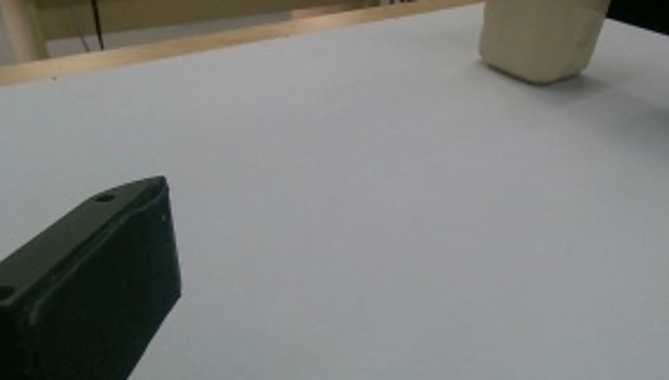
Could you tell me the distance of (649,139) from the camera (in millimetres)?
347

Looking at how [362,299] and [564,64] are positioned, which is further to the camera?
[564,64]

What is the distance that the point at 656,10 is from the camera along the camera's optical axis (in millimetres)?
937

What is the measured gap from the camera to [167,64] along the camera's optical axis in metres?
0.42

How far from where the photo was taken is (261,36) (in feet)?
1.83

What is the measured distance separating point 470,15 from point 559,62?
0.21m

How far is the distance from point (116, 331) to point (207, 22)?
1748 mm

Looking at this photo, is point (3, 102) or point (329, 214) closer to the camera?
point (329, 214)

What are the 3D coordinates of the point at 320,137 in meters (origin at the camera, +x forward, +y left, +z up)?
(0.330, 0.008, 0.034)

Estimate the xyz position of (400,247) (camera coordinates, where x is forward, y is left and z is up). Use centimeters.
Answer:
(24.5, -3.2, -2.8)

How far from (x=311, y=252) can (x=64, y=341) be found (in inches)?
6.97

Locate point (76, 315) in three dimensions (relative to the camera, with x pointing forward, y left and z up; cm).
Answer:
(6.7, 3.3, -1.6)

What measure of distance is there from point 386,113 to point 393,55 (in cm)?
12.3

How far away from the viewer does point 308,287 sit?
0.22 m

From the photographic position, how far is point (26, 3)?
1388 mm

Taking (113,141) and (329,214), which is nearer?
(329,214)

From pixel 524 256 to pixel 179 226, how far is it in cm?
16.7

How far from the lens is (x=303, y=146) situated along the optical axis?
0.32 metres

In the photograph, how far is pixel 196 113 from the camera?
0.35 meters

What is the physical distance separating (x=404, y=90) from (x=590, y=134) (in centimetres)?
14.1

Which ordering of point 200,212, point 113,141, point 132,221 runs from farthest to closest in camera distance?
point 113,141
point 200,212
point 132,221

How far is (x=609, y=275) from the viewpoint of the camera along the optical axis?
231mm

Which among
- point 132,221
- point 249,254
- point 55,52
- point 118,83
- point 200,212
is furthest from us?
point 55,52
